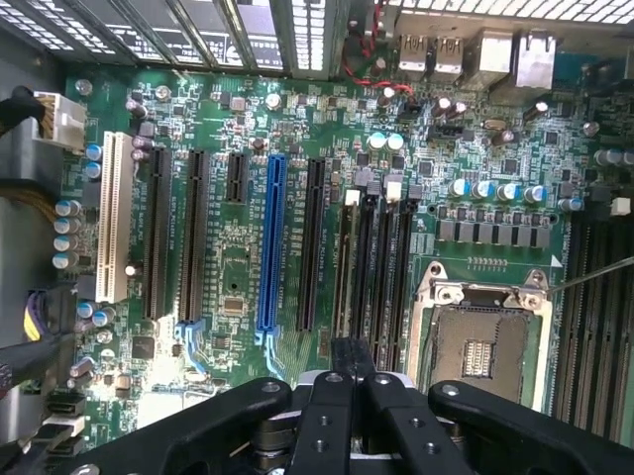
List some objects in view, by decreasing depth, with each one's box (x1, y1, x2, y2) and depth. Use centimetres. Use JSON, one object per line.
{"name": "black expansion slot", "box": [332, 204, 359, 337], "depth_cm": 20.8}
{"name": "black expansion slot", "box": [370, 204, 396, 370], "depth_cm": 20.7}
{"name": "green motherboard", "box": [66, 66, 626, 448], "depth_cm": 20.4}
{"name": "blue expansion slot", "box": [256, 154, 286, 344], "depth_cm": 20.4}
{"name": "black expansion slot", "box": [296, 158, 325, 331], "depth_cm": 20.2}
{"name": "black expansion slot", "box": [226, 152, 249, 204], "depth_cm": 20.1}
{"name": "black expansion slot", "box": [178, 149, 210, 322], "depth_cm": 19.8}
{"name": "black expansion slot", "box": [142, 148, 172, 320], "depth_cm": 19.8}
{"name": "black expansion slot", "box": [350, 195, 377, 338], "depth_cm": 19.7}
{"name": "black expansion slot", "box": [387, 199, 418, 372], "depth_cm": 19.6}
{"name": "white power connector", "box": [610, 197, 631, 216], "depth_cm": 19.1}
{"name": "white expansion slot", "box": [96, 132, 134, 303], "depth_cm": 19.0}
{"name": "white power connector", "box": [33, 91, 87, 152], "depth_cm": 18.6}
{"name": "red wire", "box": [342, 0, 414, 95], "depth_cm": 17.6}

